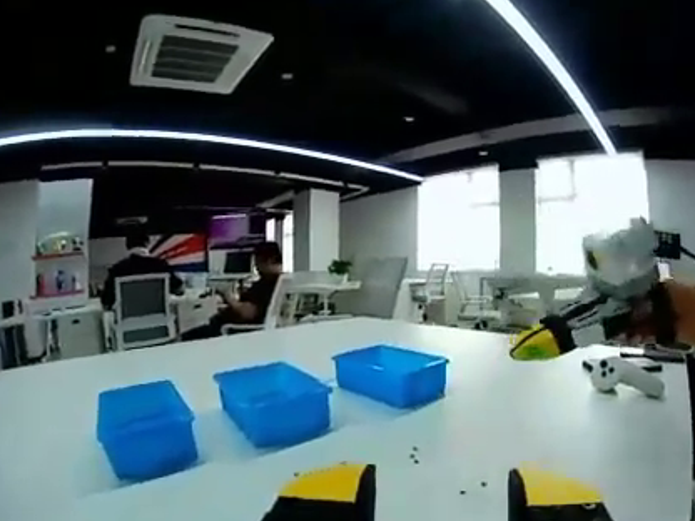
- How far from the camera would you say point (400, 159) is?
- 487.4 cm or so.
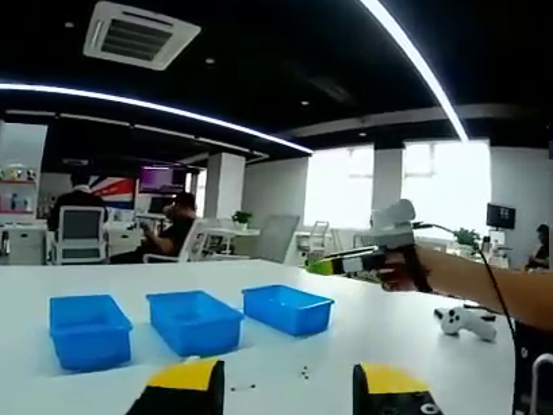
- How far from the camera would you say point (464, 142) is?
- 386.9 cm or so.
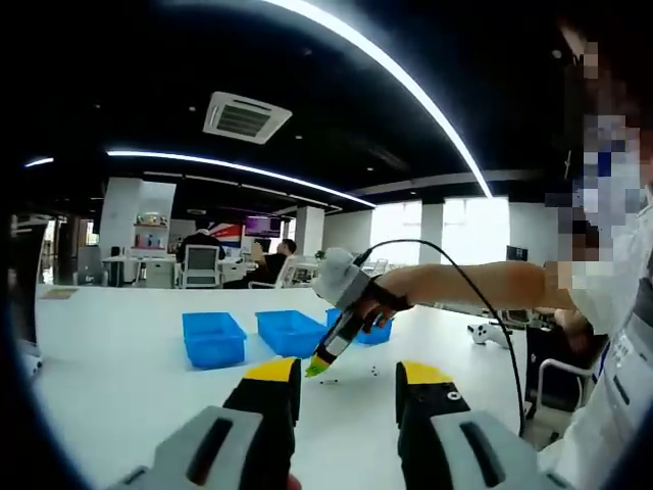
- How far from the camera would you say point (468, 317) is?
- 79.3 cm or so.
